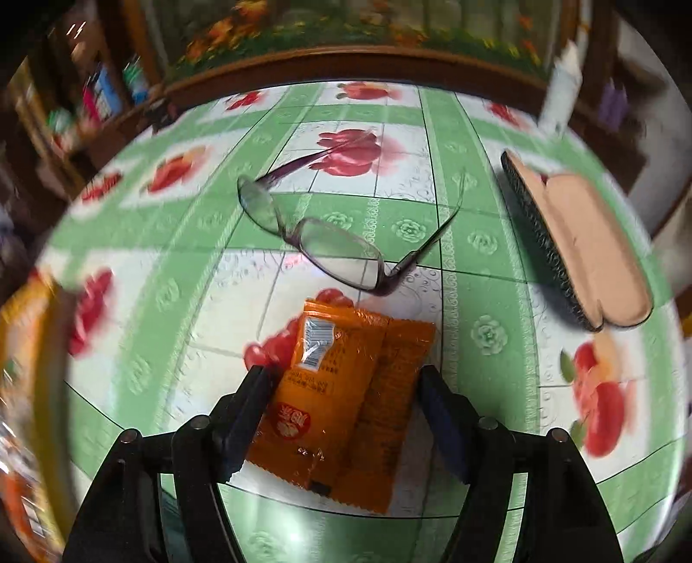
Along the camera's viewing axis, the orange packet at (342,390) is 11 cm out.
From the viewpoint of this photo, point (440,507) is 9 cm away.
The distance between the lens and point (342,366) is 11 cm.
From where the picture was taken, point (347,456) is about 10 cm away.
